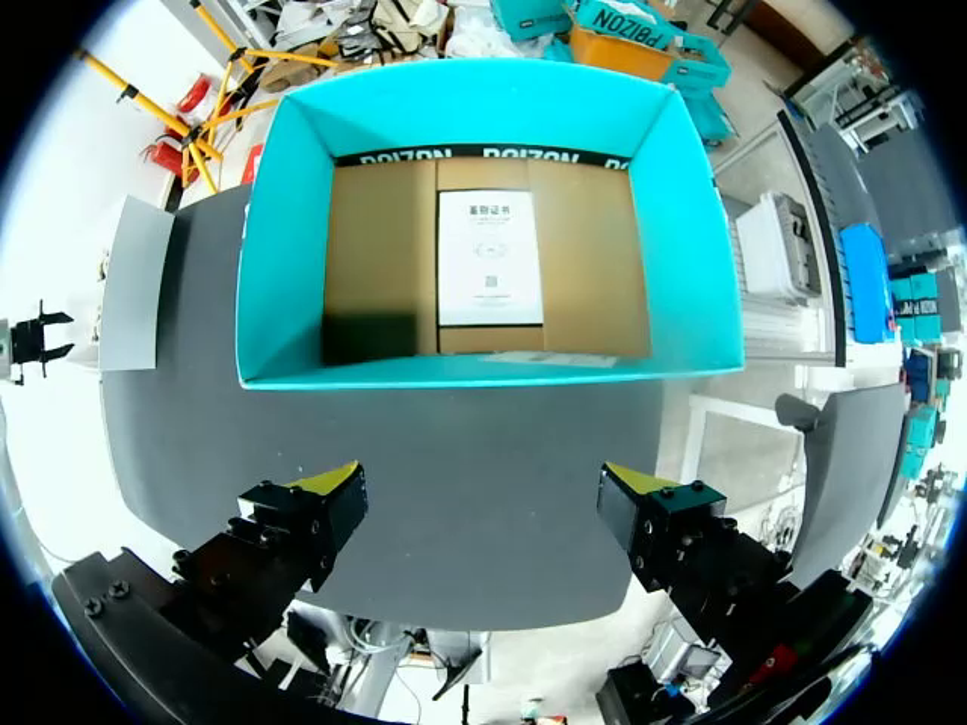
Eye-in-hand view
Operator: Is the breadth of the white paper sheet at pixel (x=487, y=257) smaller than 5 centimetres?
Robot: No.
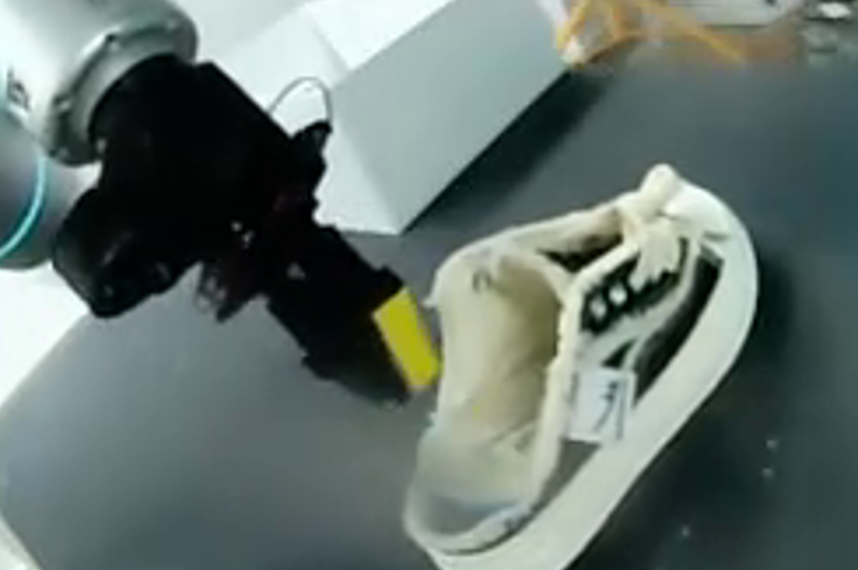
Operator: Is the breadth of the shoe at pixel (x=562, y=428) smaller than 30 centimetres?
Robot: Yes.
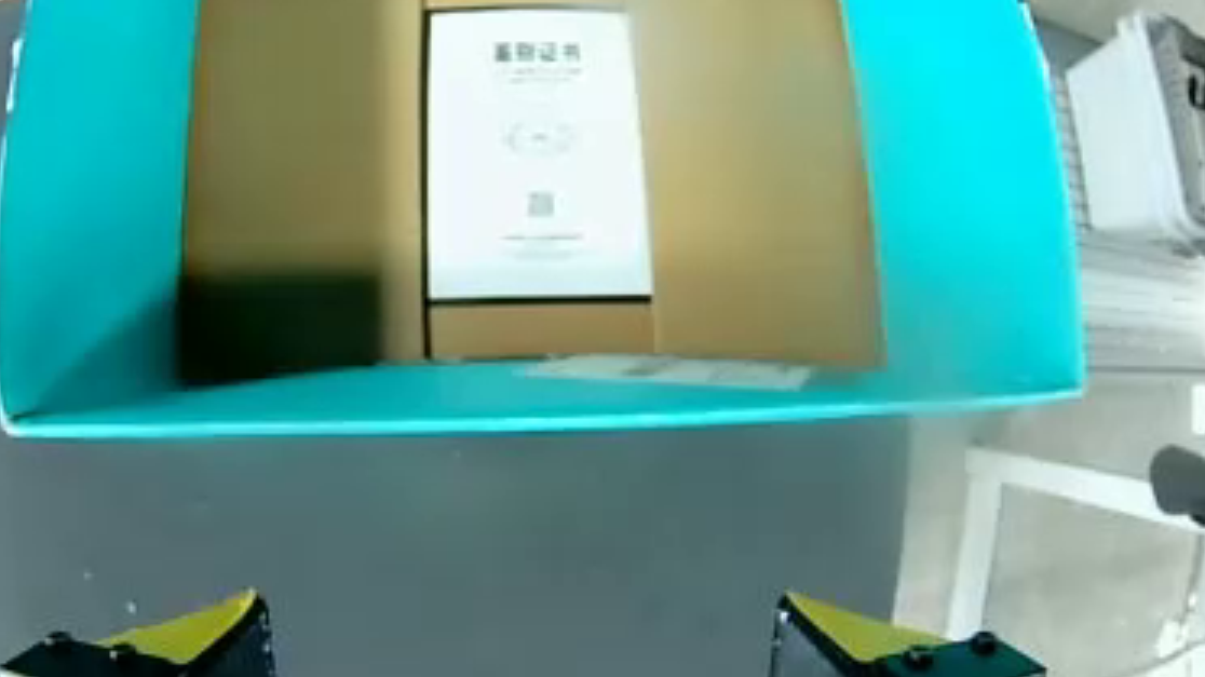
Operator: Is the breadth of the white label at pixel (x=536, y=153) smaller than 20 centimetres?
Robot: Yes.
